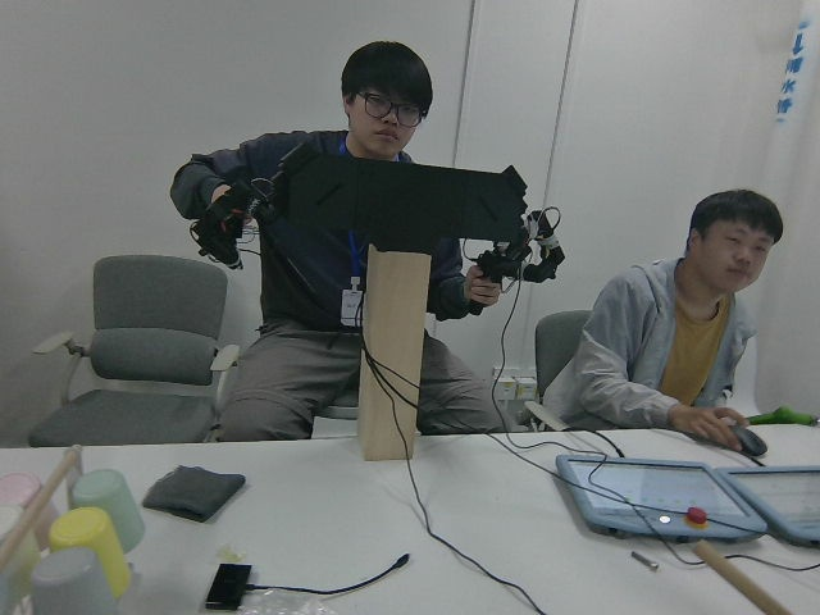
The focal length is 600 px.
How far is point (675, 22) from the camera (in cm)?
245.2
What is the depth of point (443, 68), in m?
2.281
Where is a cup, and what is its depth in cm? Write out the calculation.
Position in the image: (104, 490)
Edge pixels: (81, 477), (144, 531)
Span in the image = sqrt((144 - 81)^2 + (531 - 477)^2) = 83 px
Real span: about 10.1 cm
Distance = focal length * real span / span in the image = 600 * 10.1 / 83 = 73.0 cm
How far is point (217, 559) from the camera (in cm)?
81.7
